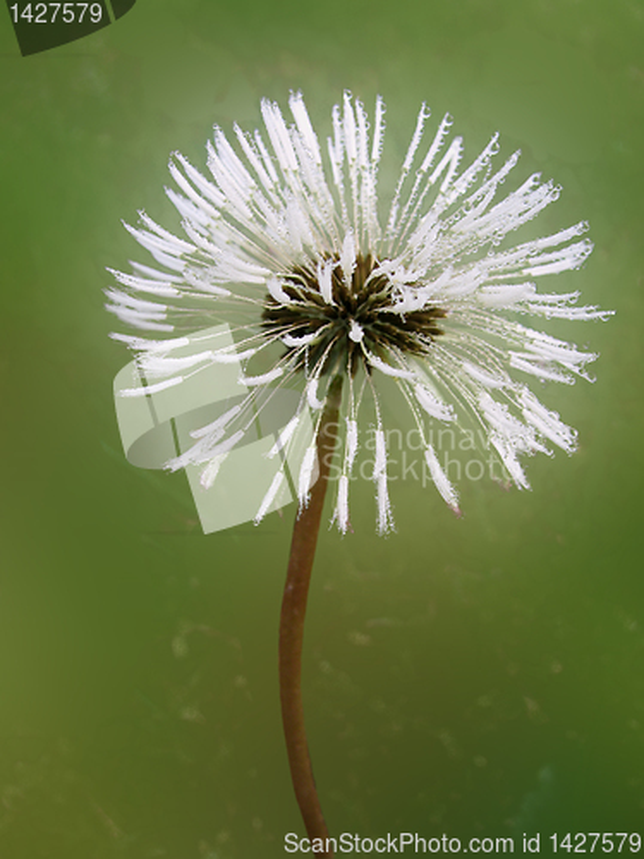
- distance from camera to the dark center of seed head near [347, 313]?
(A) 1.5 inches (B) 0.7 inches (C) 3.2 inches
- (C) 3.2 inches
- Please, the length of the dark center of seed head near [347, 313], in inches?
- 0.6 inches
